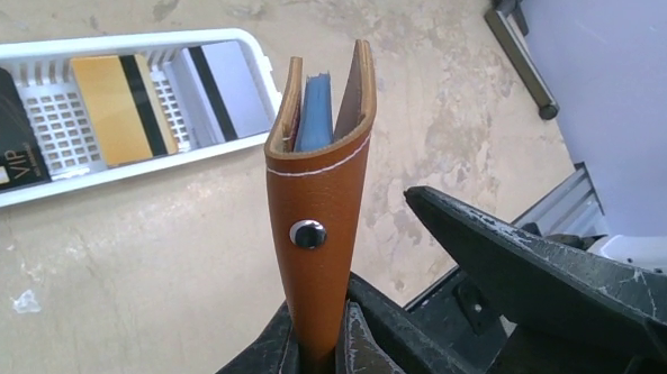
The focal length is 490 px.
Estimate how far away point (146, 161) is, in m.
0.37
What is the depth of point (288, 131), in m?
0.10
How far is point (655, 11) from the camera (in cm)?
64.3
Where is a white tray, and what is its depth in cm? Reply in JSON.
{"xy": [33, 60], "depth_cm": 34.4}
